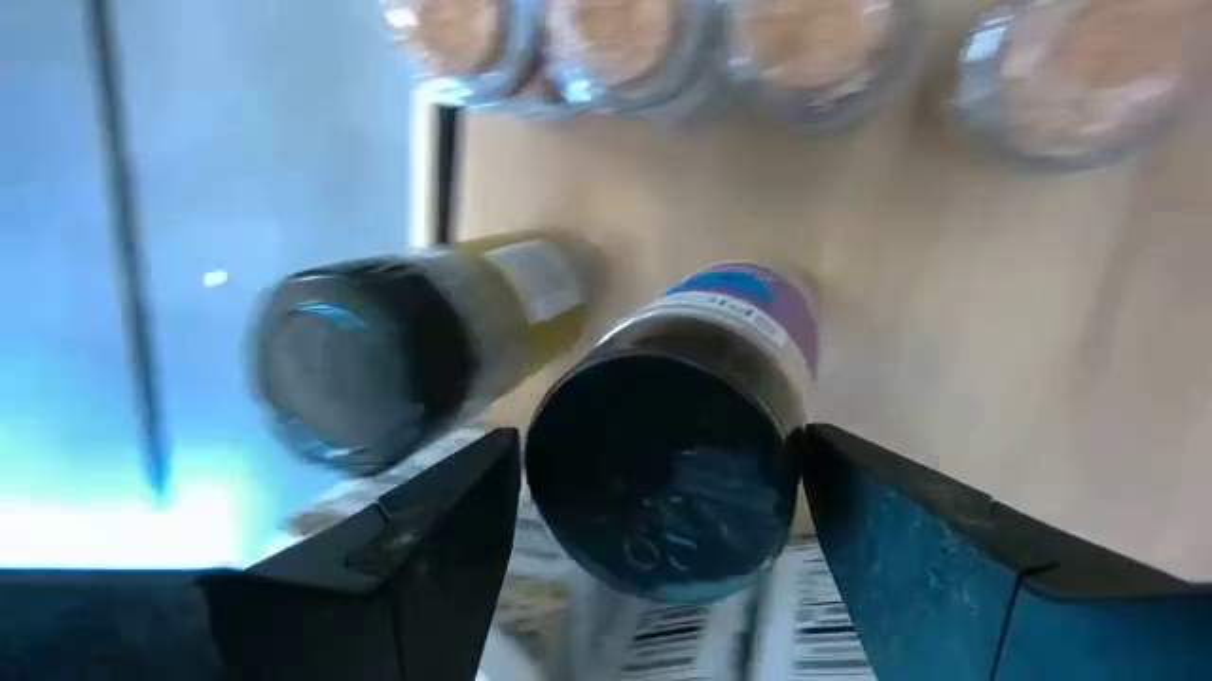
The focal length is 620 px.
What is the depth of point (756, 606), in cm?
17.2
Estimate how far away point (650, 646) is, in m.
0.16
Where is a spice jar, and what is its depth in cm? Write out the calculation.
Position in the image: (819, 50)
Endpoints: (730, 64), (904, 64)
Span in pixels = 904 − 730 = 174 px
Physical span ≈ 3.4 cm
Depth = focal length × physical span / span in pixels = 620 × 3.4 / 174 = 12.1 cm
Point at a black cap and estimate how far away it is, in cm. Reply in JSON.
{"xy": [364, 358], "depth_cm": 11.5}
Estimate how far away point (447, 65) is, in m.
0.14
